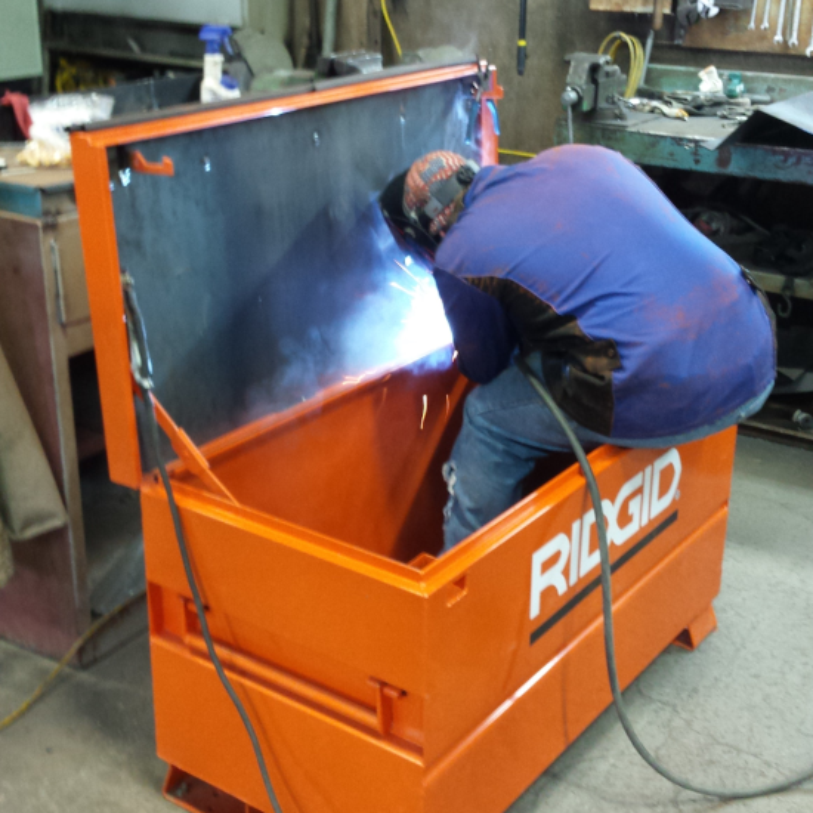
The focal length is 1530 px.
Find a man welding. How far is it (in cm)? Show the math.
Position in the image: (575, 314)
Endpoints: (392, 181), (735, 423)
Apparent span = √((735 − 392)² + (423 − 181)²) = 420 px
Real span ≈ 98.3 cm
Distance from the camera = focal length × real span / apparent span = 1530 × 98.3 / 420 = 358.1 cm
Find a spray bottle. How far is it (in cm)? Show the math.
Position in the image: (215, 65)
Endpoints: (213, 25), (218, 101)
Apparent span = √((218 − 213)² + (101 − 25)²) = 76 px
Real span ≈ 22.8 cm
Distance from the camera = focal length × real span / apparent span = 1530 × 22.8 / 76 = 459.0 cm
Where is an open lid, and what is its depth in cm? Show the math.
Position in the image: (256, 241)
Endpoints: (102, 383), (484, 64)
Apparent span = √((484 − 102)² + (383 − 64)²) = 498 px
Real span ≈ 117.4 cm
Distance from the camera = focal length × real span / apparent span = 1530 × 117.4 / 498 = 360.7 cm
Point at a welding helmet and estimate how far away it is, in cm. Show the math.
Position in the image: (426, 201)
Endpoints: (401, 247), (454, 152)
Apparent span = √((454 − 401)² + (247 − 152)²) = 109 px
Real span ≈ 26.5 cm
Distance from the camera = focal length × real span / apparent span = 1530 × 26.5 / 109 = 372.0 cm
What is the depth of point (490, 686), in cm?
334.3
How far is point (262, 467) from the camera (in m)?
3.720
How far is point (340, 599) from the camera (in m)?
3.194
